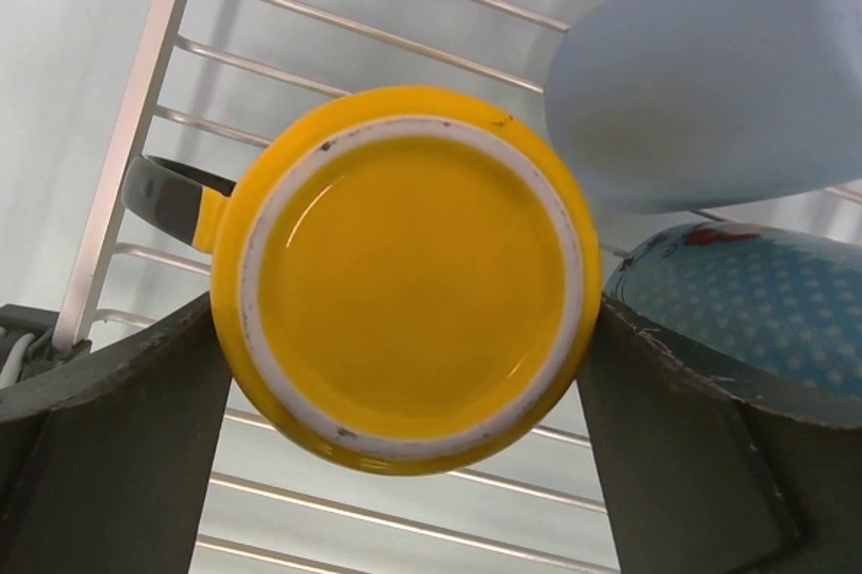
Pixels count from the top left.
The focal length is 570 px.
Q1. Dragging a cursor across the photo from the left edge to the right edge, which would it pass first, the blue mug near <772, 297> or the yellow mug near <404, 265>?
a) the yellow mug
b) the blue mug
A1. a) the yellow mug

Q2. If a divider were set up midway between the yellow mug near <404, 265> and the blue mug near <772, 297>, which compartment would the yellow mug near <404, 265> end up in, from the camera's view: right or left?
a) right
b) left
A2. b) left

